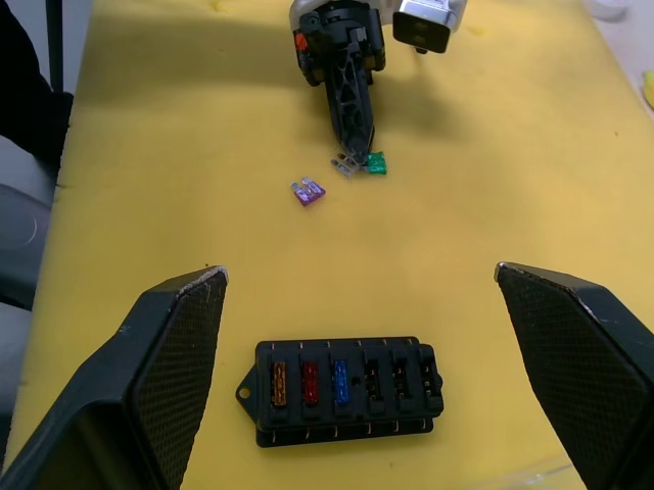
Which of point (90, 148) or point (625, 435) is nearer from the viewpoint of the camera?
point (625, 435)

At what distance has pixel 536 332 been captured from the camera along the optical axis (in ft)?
0.29

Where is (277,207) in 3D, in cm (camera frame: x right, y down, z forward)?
(-3.2, -2.3, 26.4)

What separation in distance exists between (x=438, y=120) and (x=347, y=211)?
13.0 cm

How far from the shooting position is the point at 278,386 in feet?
0.62

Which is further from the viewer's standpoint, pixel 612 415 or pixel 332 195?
pixel 332 195

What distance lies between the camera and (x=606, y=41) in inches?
18.76

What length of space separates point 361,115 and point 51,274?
0.714ft

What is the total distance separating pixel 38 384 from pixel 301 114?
232 millimetres

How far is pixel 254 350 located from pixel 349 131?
0.548 feet

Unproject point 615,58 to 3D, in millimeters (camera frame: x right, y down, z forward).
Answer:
(335, -214, 465)

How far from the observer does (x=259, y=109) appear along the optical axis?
0.30m

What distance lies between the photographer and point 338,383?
0.635 ft

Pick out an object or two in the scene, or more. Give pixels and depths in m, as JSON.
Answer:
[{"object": "purple fuse", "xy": [308, 190], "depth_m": 0.275}, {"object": "black fuse box", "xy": [347, 393], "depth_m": 0.193}]

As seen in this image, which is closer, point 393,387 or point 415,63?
point 393,387

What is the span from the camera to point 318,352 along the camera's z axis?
0.664 feet

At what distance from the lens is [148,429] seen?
0.06 meters

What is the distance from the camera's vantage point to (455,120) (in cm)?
34.4
